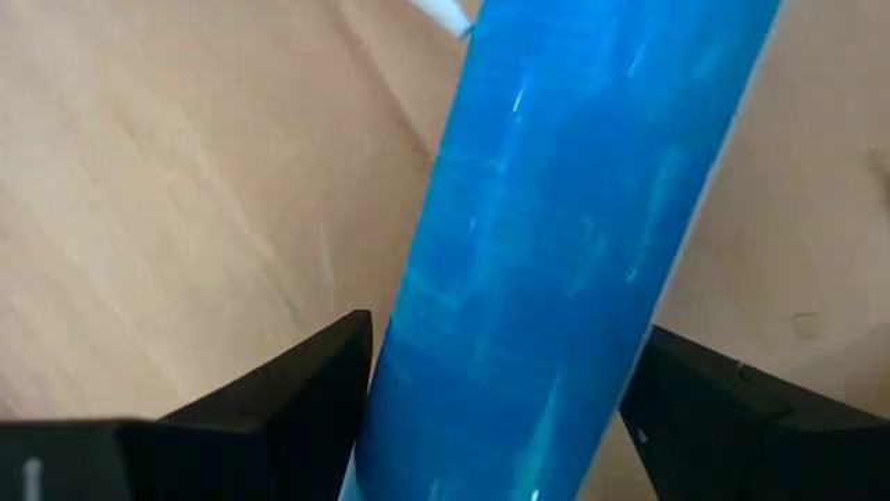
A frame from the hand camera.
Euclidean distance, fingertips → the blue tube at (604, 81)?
0.063 meters
